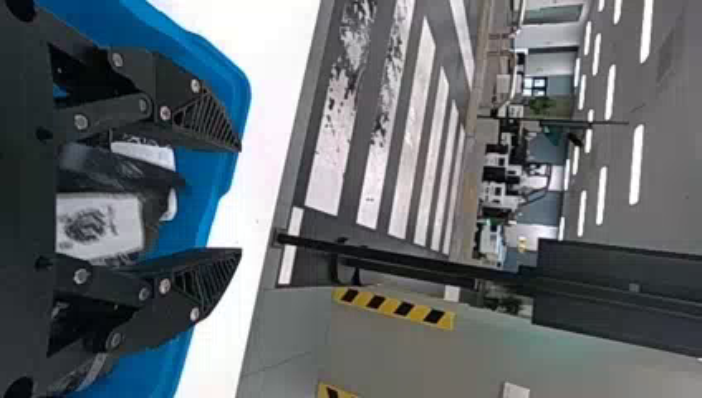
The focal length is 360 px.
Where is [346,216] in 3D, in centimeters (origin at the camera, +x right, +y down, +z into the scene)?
(-6.8, 13.1, 248.7)

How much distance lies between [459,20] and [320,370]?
15.539 feet

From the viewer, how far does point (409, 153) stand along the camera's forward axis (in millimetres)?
3607

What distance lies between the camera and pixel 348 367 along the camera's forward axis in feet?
7.357

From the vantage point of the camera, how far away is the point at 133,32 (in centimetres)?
28.2

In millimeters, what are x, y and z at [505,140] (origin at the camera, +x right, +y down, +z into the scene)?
(3651, -1400, 8781)

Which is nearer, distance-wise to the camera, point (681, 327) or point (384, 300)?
point (681, 327)

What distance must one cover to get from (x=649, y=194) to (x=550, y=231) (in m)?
5.849

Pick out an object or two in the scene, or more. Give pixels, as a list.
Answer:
- packet [100, 226]

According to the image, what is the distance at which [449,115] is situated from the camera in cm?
506.6

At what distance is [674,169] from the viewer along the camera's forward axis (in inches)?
164.66

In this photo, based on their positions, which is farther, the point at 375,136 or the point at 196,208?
the point at 375,136

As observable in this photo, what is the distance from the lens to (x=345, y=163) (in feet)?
7.808

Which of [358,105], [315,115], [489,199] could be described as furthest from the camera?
[489,199]

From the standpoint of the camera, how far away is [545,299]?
52.81 inches

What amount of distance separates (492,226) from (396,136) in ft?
21.710

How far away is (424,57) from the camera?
12.141 ft

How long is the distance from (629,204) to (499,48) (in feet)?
12.838
